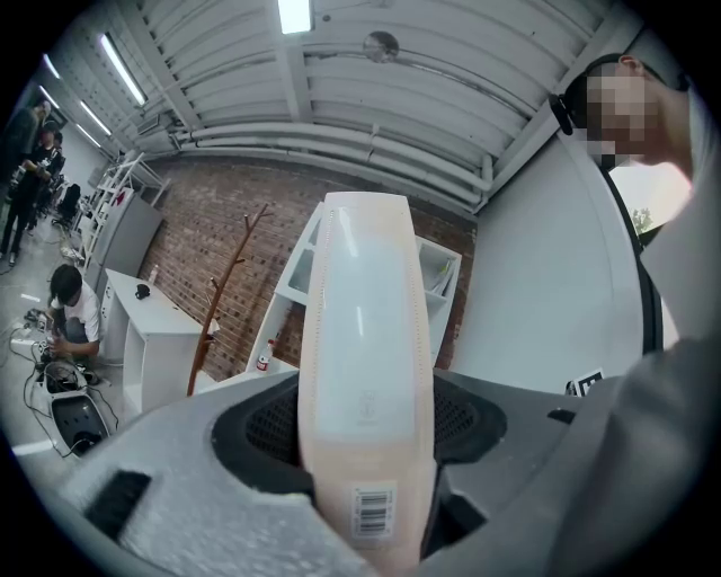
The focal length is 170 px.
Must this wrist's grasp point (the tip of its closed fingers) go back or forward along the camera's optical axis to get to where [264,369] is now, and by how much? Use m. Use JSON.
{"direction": "forward", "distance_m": 0.771}

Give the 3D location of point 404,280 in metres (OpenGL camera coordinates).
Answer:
(0.024, 0.004, -0.088)

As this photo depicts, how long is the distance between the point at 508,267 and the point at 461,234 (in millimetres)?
620

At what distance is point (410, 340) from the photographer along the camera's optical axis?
7.6 centimetres

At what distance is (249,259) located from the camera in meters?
1.27

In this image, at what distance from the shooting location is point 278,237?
1.32 m

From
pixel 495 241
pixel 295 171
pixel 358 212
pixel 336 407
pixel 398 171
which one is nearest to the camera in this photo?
pixel 336 407

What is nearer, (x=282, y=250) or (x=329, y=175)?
(x=282, y=250)

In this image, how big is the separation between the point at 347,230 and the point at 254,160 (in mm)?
2368

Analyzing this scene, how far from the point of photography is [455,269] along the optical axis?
1002mm

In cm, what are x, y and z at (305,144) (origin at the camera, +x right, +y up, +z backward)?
(-48.9, 128.7, -122.0)

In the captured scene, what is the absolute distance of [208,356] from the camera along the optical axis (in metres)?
1.08

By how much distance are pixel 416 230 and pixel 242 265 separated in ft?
4.97

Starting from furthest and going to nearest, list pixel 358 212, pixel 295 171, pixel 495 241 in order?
pixel 295 171
pixel 495 241
pixel 358 212

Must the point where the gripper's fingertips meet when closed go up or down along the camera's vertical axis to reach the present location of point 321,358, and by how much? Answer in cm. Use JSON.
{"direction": "up", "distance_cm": 2.1}

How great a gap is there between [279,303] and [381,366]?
1.07 m

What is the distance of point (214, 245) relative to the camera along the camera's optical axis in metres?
1.28

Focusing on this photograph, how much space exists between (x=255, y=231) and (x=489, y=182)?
1.99m

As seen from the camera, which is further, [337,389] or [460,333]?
[460,333]

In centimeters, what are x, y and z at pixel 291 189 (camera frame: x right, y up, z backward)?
(-66.1, 93.9, -142.9)

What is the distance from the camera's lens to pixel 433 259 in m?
1.17

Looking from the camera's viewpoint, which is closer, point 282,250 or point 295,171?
point 282,250

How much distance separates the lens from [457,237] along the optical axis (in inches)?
55.71

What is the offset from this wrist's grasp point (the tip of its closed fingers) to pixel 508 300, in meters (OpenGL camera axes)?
(0.900, -0.023, -0.737)

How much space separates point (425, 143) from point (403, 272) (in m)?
1.84

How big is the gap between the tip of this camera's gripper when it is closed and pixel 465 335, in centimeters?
133.3

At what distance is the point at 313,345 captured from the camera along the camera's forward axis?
0.07 metres
